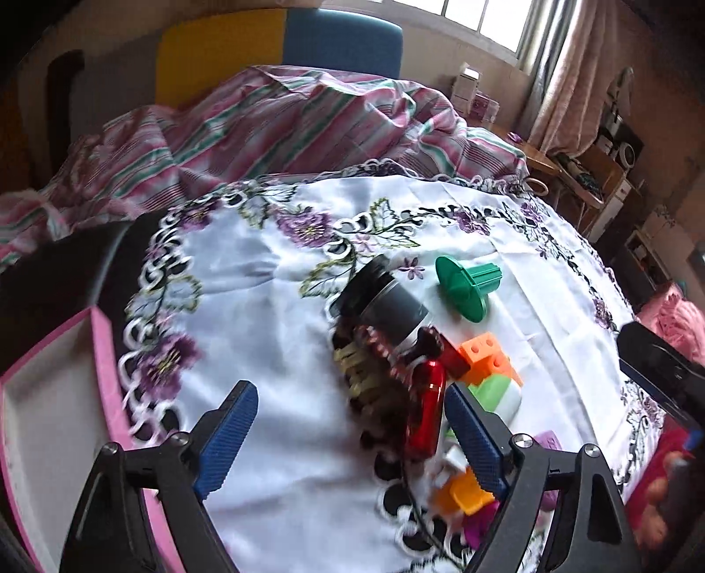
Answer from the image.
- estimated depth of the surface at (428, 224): 32.3 cm
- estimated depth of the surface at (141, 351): 17.3 cm
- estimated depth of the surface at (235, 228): 26.5 cm
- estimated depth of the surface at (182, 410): 15.7 cm
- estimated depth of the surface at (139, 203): 34.6 cm
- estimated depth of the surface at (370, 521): 13.7 cm
